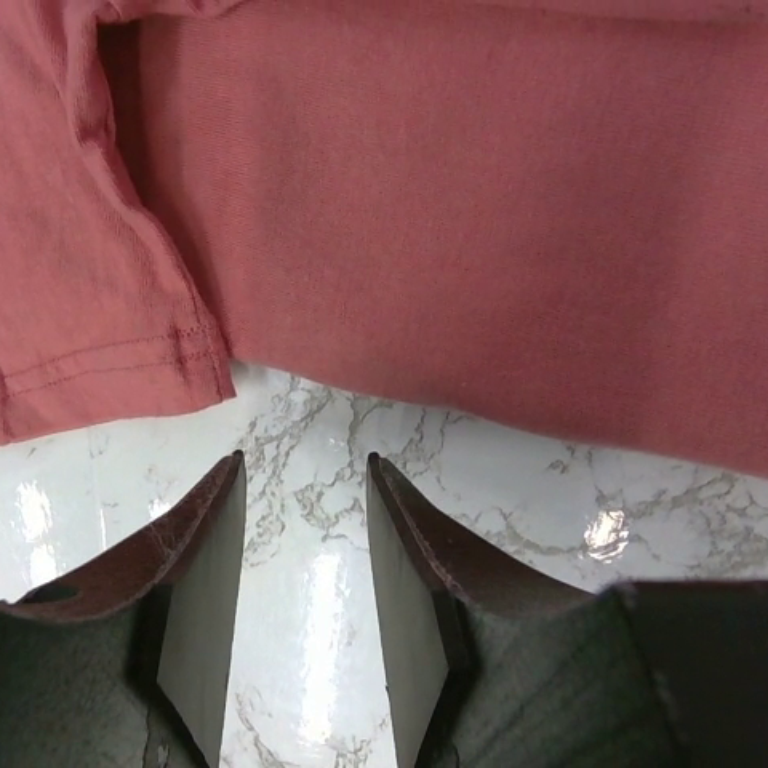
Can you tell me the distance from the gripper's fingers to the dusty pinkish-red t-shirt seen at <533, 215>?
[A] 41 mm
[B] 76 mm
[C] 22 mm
B
